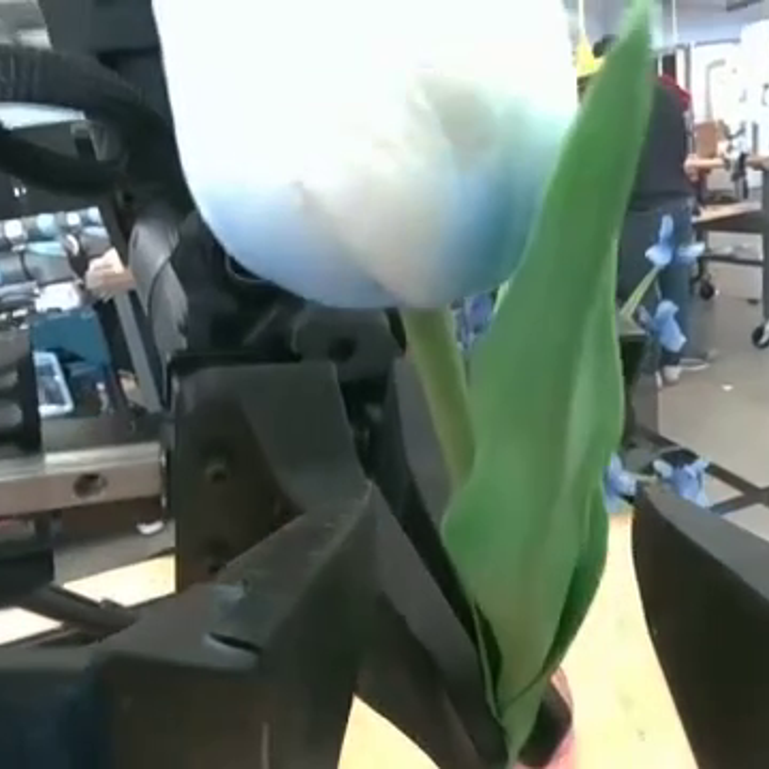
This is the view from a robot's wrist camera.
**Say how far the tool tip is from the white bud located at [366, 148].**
Around 58 mm

